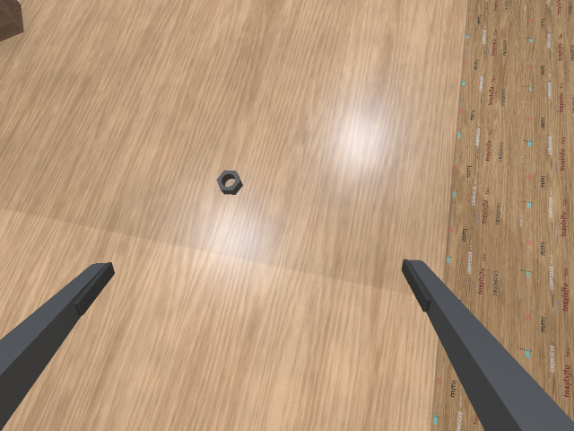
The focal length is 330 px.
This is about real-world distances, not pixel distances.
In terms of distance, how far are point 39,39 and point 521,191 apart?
1101mm

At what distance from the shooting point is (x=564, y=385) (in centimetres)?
77.5

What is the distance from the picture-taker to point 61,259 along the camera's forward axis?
9.86 inches

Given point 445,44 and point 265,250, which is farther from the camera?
point 445,44

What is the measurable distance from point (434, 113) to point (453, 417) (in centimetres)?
82.0

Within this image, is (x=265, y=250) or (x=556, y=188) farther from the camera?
(x=556, y=188)

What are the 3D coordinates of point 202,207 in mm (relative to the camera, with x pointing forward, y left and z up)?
(250, 64, 6)

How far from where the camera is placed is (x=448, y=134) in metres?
0.244

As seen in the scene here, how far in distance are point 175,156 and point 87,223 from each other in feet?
0.279

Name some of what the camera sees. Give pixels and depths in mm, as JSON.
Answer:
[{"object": "nut", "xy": [227, 177], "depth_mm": 251}]

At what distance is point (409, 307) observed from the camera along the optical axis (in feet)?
0.684

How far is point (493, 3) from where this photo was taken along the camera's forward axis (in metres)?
1.160

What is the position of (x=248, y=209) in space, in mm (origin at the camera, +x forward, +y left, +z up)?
(244, 28, 4)

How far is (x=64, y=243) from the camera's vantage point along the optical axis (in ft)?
0.835

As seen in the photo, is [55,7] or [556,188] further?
[556,188]

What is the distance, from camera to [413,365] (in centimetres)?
19.8

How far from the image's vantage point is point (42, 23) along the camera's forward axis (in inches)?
13.43

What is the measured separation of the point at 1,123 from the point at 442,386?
958 millimetres
